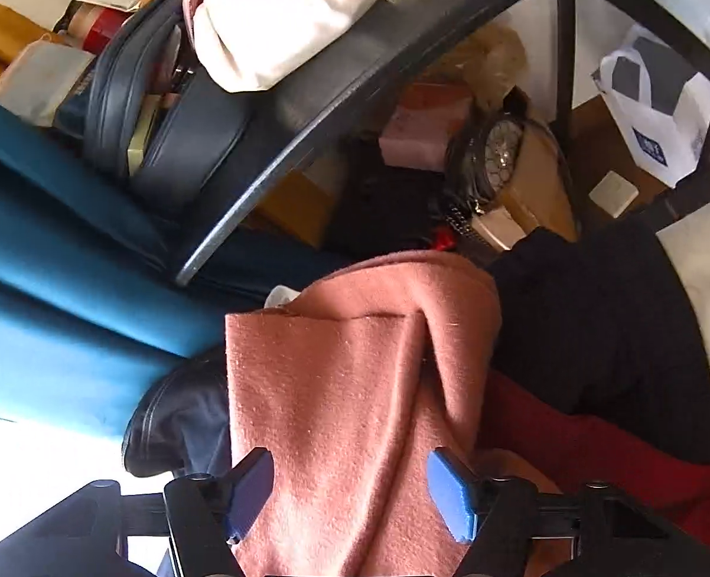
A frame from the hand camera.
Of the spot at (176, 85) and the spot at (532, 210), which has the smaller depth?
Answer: the spot at (176, 85)
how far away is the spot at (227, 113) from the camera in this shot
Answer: 410 mm
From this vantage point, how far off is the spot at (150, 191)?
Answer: 442 mm
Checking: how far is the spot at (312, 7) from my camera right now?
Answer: 299 mm
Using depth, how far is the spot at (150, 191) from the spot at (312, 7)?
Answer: 263 mm
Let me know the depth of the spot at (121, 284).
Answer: 406 mm
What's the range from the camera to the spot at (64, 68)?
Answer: 410 mm
